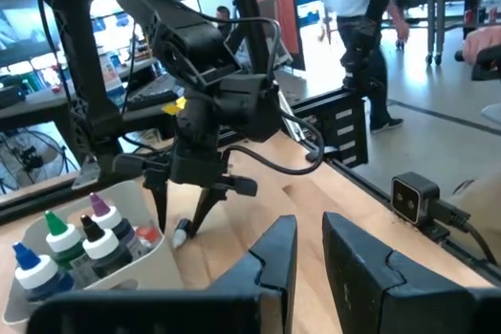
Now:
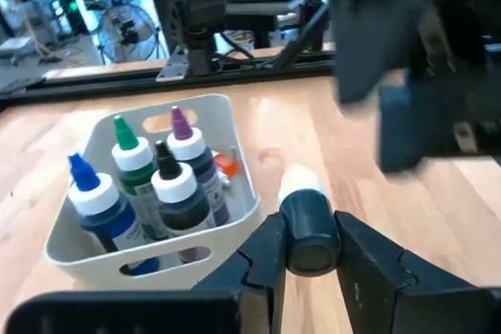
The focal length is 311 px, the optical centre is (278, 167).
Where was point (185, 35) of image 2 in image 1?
[92, 145]
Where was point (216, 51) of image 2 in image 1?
[123, 152]
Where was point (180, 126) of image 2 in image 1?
[99, 206]
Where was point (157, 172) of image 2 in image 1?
[85, 240]
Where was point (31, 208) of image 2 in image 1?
out of view
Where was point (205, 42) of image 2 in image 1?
[111, 147]
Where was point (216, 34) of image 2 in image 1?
[119, 139]
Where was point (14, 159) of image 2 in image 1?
out of view
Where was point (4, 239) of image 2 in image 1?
out of view
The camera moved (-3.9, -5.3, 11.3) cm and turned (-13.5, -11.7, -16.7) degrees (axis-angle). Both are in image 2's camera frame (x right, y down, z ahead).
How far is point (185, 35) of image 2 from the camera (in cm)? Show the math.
In image 1: (92, 145)
Lens distortion: small
Corrected for the turn = (92, 145) rotated by (13.5, 11.7, 16.7) degrees = (184, 32)
Shift in y = 32 − 35 = -3 px, too small to triangulate
Depth by eye ≈ 51.7 cm
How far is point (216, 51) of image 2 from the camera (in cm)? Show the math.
In image 1: (123, 152)
Lens distortion: small
Corrected for the turn = (123, 152) rotated by (13.5, 11.7, 16.7) degrees = (210, 46)
Shift in x = 210 − 216 = -6 px, too small to triangulate
Depth by eye ≈ 55.7 cm
